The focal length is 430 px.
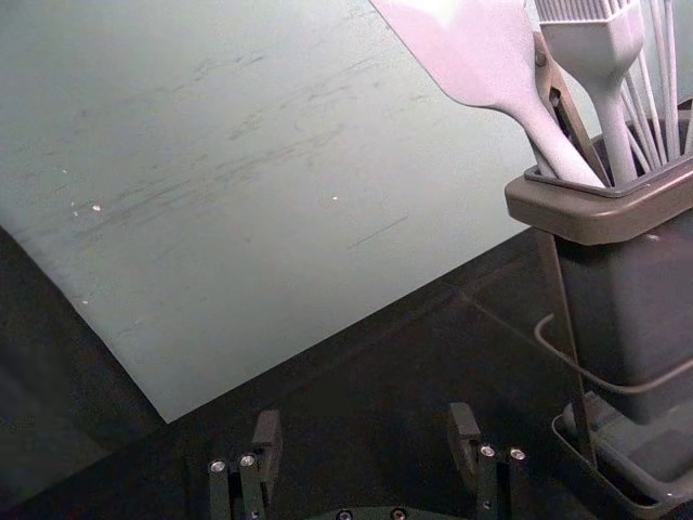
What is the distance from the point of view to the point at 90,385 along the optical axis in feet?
1.955

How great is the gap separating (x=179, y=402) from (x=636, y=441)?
2.191 ft

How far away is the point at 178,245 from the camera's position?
63.4cm

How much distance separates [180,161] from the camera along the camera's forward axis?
1.968ft

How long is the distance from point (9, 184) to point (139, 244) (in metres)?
0.169

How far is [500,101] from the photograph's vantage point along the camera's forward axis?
164 mm

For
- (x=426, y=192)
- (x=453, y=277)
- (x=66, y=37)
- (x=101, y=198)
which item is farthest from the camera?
(x=426, y=192)

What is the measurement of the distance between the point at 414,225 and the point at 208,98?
0.390 meters

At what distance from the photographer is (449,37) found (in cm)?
14.9

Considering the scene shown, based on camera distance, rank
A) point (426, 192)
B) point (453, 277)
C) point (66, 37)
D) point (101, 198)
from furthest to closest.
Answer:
point (426, 192)
point (101, 198)
point (66, 37)
point (453, 277)

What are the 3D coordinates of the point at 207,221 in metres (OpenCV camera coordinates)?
(-0.210, -0.048, 0.637)

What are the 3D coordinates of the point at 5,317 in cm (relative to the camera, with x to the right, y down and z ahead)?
(-42.3, 8.0, 52.2)

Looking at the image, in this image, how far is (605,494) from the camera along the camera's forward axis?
9.10 inches

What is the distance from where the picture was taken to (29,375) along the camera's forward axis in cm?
54.2

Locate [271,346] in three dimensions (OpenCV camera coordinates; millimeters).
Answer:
(-132, 159, 734)

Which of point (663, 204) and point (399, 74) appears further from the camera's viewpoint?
point (399, 74)

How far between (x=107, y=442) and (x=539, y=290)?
61.6 centimetres

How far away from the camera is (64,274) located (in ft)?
1.952

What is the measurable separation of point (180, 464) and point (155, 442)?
0.167 feet

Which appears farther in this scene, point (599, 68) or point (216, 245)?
point (216, 245)

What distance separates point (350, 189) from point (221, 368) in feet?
1.214

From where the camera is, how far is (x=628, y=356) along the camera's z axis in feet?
0.592

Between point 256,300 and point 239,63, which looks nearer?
point 239,63
